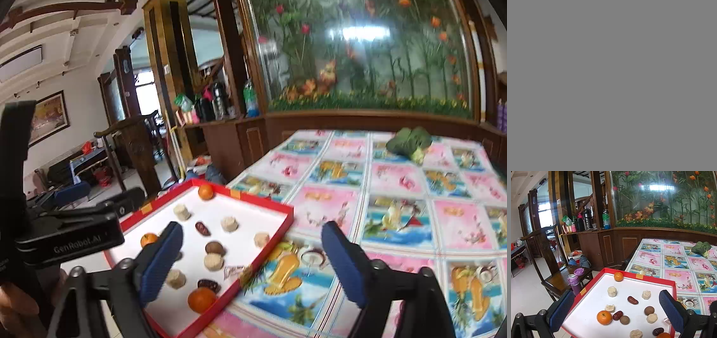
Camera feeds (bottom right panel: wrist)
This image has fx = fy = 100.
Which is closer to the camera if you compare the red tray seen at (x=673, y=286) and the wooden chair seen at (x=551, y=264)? the red tray
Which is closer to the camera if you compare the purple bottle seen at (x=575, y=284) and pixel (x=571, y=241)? the purple bottle seen at (x=575, y=284)
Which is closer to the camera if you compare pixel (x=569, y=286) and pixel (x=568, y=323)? pixel (x=568, y=323)
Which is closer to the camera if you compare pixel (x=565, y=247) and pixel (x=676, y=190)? pixel (x=676, y=190)
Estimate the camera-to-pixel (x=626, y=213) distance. 143.1 centimetres
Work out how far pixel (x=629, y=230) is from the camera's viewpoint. 142.4 centimetres
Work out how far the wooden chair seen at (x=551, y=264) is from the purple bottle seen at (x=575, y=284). 56.8 centimetres
